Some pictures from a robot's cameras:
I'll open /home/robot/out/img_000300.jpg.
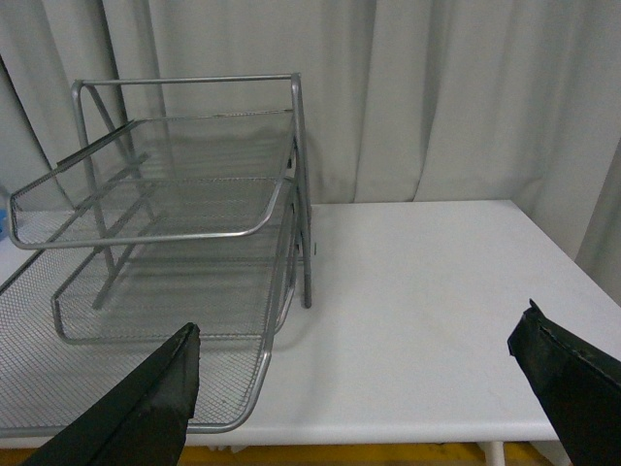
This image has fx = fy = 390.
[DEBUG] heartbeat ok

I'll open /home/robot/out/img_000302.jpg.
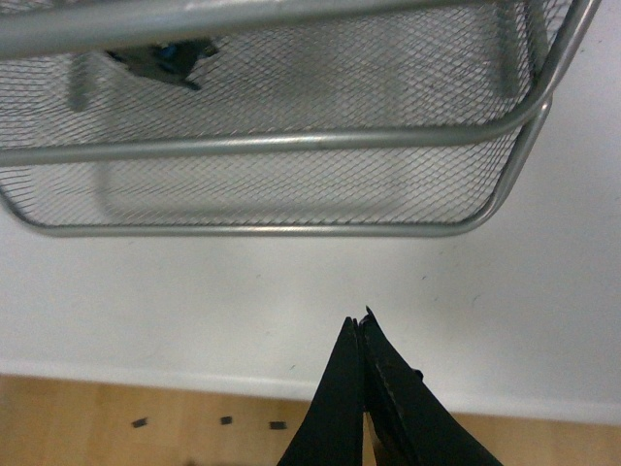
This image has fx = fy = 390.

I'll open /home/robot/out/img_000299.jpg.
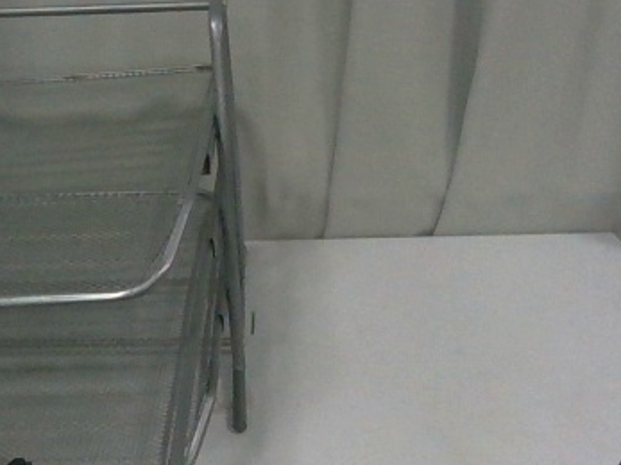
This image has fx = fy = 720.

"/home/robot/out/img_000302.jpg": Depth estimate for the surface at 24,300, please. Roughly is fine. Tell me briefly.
It's about 24 centimetres away.

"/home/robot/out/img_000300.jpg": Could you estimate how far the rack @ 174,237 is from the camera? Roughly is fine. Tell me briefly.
Somewhere near 33 centimetres.

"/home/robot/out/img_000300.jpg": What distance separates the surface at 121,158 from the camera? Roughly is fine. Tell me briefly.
Its depth is about 55 centimetres.

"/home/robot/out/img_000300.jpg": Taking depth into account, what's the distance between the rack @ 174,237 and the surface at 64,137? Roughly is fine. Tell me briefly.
Straight line: 48 centimetres.

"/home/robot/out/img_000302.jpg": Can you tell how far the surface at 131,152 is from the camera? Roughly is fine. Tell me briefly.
About 14 centimetres from the camera.

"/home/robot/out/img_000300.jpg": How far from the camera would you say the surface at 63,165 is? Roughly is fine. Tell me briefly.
About 44 centimetres.

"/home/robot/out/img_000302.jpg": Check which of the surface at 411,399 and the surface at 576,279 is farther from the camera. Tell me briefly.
The farther one is the surface at 576,279.

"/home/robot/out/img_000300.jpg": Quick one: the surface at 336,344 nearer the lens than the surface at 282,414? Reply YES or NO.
NO.

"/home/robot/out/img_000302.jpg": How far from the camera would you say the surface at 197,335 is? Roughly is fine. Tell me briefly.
Maybe 21 centimetres.

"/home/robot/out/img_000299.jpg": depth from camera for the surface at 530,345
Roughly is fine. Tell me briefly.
Roughly 58 centimetres from the viewpoint.

